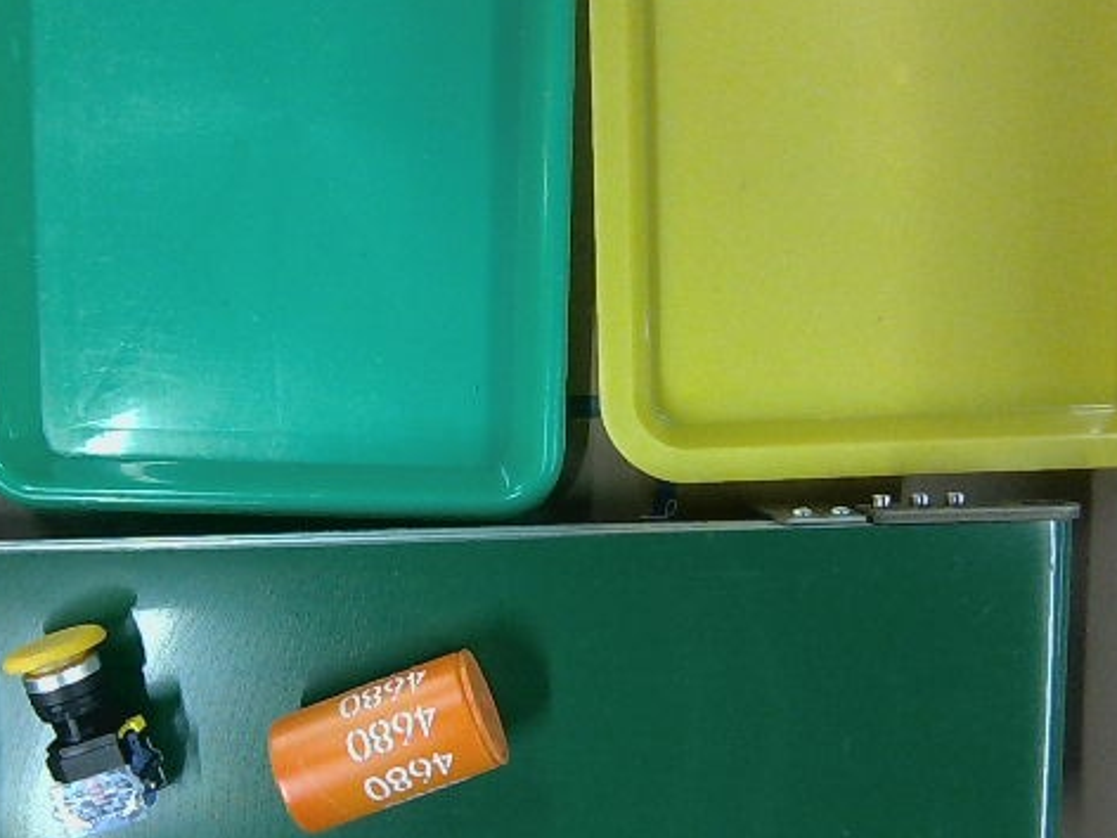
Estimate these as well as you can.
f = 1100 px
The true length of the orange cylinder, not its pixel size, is 8.5 cm.
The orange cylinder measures 4.6 cm across.
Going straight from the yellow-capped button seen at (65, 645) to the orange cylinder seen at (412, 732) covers 13.7 cm.
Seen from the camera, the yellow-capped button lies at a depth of 41.8 cm.
